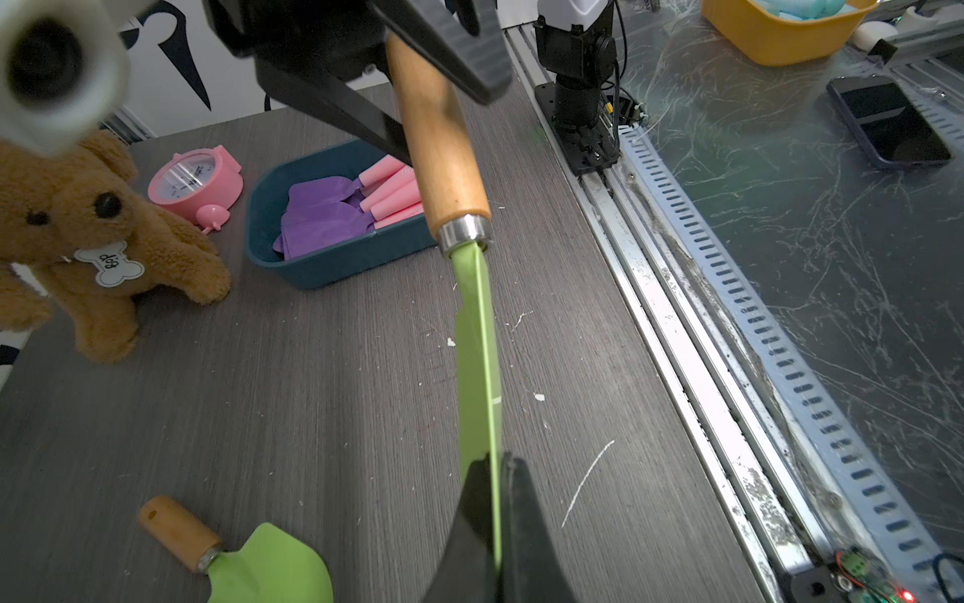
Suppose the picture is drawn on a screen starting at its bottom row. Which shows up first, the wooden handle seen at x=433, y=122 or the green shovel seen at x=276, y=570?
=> The green shovel.
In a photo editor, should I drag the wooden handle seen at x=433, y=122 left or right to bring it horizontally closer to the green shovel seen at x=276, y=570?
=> Left.
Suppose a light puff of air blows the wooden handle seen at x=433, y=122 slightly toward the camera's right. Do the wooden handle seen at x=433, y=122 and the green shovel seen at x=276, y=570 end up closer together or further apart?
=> Further apart.
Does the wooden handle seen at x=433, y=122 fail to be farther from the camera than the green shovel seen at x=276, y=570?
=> Yes.
